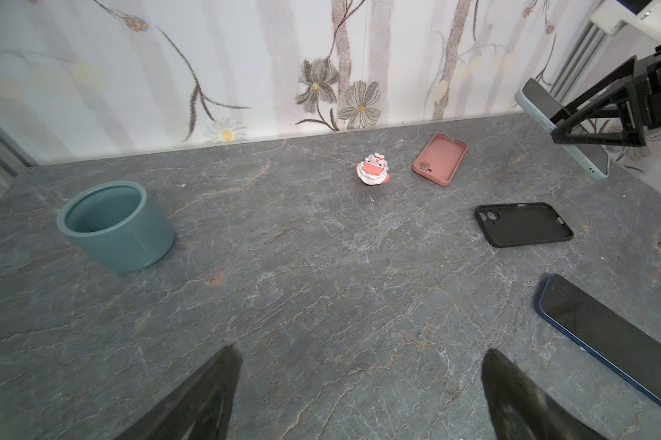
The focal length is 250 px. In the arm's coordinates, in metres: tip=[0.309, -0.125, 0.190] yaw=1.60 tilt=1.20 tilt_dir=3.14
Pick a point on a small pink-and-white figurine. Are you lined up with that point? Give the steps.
Small pink-and-white figurine: pixel (373, 167)
Spot straight below the gripper: (339, 416)
Offset right in the picture ≈ 0.039 m
Offset up in the picture ≈ 0.306 m
Picture right, in the arm's axes = (cos(yaw), sin(yaw)) = (cos(1.60), sin(1.60)) = (-0.029, 1.000)
Picture up, in the arm's axes = (-sin(yaw), cos(yaw)) = (-1.000, -0.029)
Move = offset right · picture right + offset up · picture up = 0.039 · (-0.029, 1.000) + 0.306 · (-1.000, -0.029) = (-0.307, 0.030) m
Goal = tip + move = (0.309, -0.125) + (-0.307, 0.030) = (0.002, -0.095) m
Distance to move = √((-0.307)² + 0.030²) = 0.308 m
Lined up (within 0.02 m)? 0.308 ≥ 0.02, so no
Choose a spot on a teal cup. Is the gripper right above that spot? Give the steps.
Teal cup: pixel (106, 231)
Spot straight below the gripper: (339, 416)
Offset right in the picture ≈ -0.241 m
Offset up in the picture ≈ 0.131 m
Picture right, in the arm's axes = (cos(yaw), sin(yaw)) = (cos(1.60), sin(1.60)) = (-0.029, 1.000)
Picture up, in the arm's axes = (-sin(yaw), cos(yaw)) = (-1.000, -0.029)
Move = offset right · picture right + offset up · picture up = -0.241 · (-0.029, 1.000) + 0.131 · (-1.000, -0.029) = (-0.124, -0.245) m
Goal = tip + move = (0.309, -0.125) + (-0.124, -0.245) = (0.185, -0.370) m
Distance to move = √((-0.124)² + (-0.245)²) = 0.275 m
Lined up (within 0.02 m)? 0.275 ≥ 0.02, so no
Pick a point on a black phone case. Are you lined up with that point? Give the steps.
Black phone case: pixel (527, 223)
Spot straight below the gripper: (339, 416)
Offset right in the picture ≈ 0.298 m
Offset up in the picture ≈ 0.238 m
Picture right, in the arm's axes = (cos(yaw), sin(yaw)) = (cos(1.60), sin(1.60)) = (-0.029, 1.000)
Picture up, in the arm's axes = (-sin(yaw), cos(yaw)) = (-1.000, -0.029)
Move = offset right · picture right + offset up · picture up = 0.298 · (-0.029, 1.000) + 0.238 · (-1.000, -0.029) = (-0.247, 0.291) m
Goal = tip + move = (0.309, -0.125) + (-0.247, 0.291) = (0.062, 0.166) m
Distance to move = √((-0.247)² + 0.291²) = 0.382 m
Lined up (within 0.02 m)? 0.382 ≥ 0.02, so no
